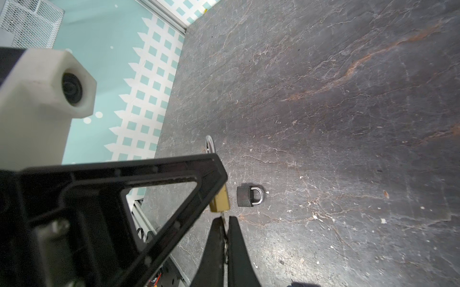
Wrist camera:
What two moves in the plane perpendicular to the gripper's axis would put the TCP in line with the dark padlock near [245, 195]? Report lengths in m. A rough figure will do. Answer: right by 0.03 m, then down by 0.12 m
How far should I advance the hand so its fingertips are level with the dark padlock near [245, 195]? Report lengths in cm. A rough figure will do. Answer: about 14 cm
